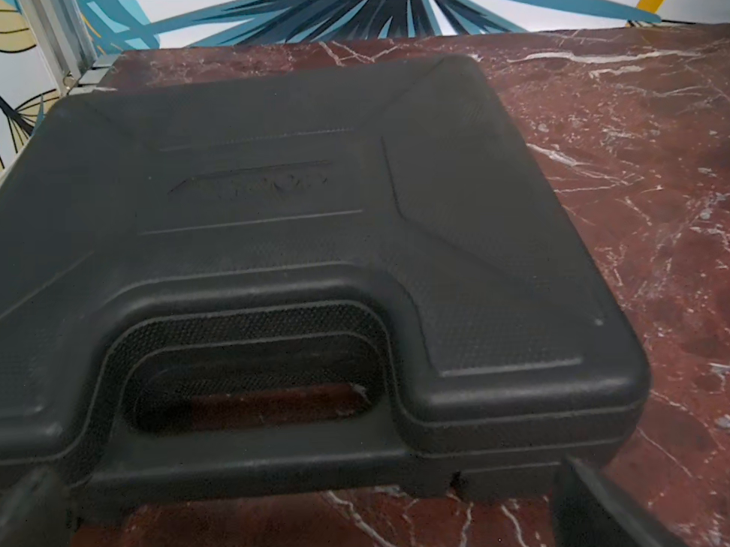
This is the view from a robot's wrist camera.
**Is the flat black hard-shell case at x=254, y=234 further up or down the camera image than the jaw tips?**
up

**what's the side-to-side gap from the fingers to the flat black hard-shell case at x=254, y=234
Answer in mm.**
left 20 mm

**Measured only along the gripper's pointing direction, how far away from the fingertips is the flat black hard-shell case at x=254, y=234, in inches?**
3.7 in

